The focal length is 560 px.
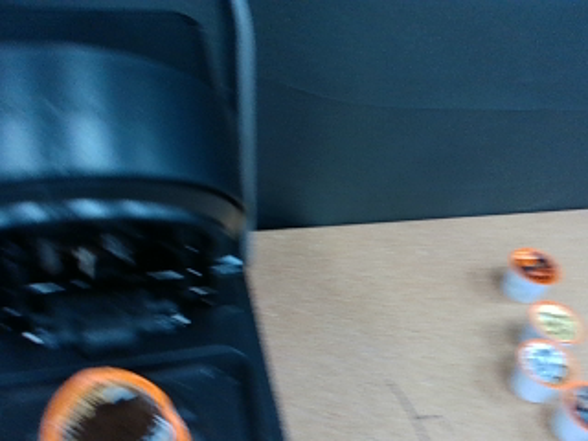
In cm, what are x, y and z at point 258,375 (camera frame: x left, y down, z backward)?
(1.7, 6.1, -21.9)

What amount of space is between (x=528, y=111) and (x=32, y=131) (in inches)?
19.91

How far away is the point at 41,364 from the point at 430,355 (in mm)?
415

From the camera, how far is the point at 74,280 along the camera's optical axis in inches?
8.45

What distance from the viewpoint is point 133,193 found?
0.14 meters

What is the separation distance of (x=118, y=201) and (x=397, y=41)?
35.9 cm

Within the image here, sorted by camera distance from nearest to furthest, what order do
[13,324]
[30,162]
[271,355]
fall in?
[30,162] < [13,324] < [271,355]

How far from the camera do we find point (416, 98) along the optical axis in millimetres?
504

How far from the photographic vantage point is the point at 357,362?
0.54m

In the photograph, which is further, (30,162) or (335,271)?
(335,271)

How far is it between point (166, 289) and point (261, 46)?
0.30 metres

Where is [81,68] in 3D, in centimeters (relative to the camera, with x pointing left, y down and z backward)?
(5.5, -3.8, -14.2)

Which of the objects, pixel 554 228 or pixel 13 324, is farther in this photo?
pixel 554 228

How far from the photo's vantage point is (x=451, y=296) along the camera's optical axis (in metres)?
0.61

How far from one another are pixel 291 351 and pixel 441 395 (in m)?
0.14

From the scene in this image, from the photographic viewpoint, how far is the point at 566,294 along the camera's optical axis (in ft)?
2.07

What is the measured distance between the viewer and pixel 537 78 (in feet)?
1.68

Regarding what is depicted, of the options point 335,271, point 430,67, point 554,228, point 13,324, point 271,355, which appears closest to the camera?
point 13,324

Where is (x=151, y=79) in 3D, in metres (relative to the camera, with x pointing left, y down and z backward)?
(0.041, -0.038, -0.152)

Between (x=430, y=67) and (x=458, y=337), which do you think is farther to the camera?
(x=458, y=337)

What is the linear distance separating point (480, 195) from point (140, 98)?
0.57m

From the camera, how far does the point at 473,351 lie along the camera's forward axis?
0.56 m

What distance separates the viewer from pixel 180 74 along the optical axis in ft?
0.52
